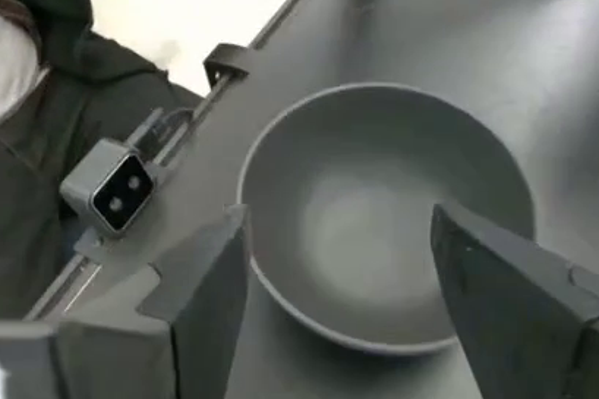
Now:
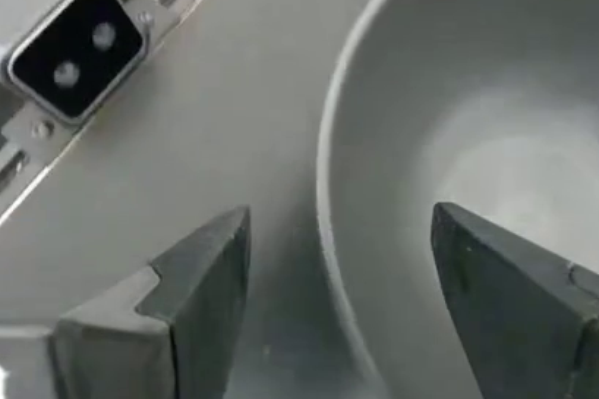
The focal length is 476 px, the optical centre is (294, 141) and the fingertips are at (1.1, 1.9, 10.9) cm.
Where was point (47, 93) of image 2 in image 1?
[107, 215]
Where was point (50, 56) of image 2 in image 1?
[109, 194]
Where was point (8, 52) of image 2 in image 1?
[91, 192]
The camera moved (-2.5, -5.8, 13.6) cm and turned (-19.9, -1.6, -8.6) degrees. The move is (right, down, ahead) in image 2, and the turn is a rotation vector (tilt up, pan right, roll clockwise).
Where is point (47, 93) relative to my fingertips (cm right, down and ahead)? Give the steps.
Match in image 1: (107, 215)
Lens distortion: small
Corrected for the turn = (107, 215) rotated by (19.9, 1.6, 8.6) degrees = (123, 20)
Shift in x = 123 − 47 = 76 px
Pixels from centre = 123 − 294 = -171 px
Depth = (focal length × move right − pixels from centre × move ahead) ÷ shift = (476 × (-2.5) − (-171) × 13.6) ÷ 76 = (-1190 − (-2325.6)) ÷ 76 = 1135.6 ÷ 76 = 14.9 cm
Right of the camera = (x − centre x) × depth ÷ focal length = (47 − 294) × 14.9 ÷ 476 = -7.7 cm
Down from the camera = (y − centre y) × depth ÷ focal length = (93 − 141) × 14.9 ÷ 476 = -1.5 cm
Offset = (right, down, depth) − fingertips = (-7.7, -1.5, 14.9) − (1.1, 1.9, 10.9) = (-8.8, -3.4, 4.0) cm
Between the fingers? no
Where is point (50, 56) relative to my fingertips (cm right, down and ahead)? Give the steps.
Match in image 1: (109, 194)
Lens distortion: small
Corrected for the turn = (109, 194) rotated by (19.9, 1.6, 8.6) degrees = (125, -1)
Shift in x = 125 − 50 = 75 px
Pixels from centre = 125 − 294 = -169 px
Depth = (focal length × move right − pixels from centre × move ahead) ÷ shift = (476 × (-2.5) − (-169) × 13.6) ÷ 75 = (-1190 − (-2298.4)) ÷ 75 = 1108.4 ÷ 75 = 14.8 cm
Right of the camera = (x − centre x) × depth ÷ focal length = (50 − 294) × 14.8 ÷ 476 = -7.6 cm
Down from the camera = (y − centre y) × depth ÷ focal length = (56 − 141) × 14.8 ÷ 476 = -2.6 cm
Offset = (right, down, depth) − fingertips = (-7.6, -2.6, 14.8) − (1.1, 1.9, 10.9) = (-8.7, -4.5, 3.9) cm
Between the fingers? no
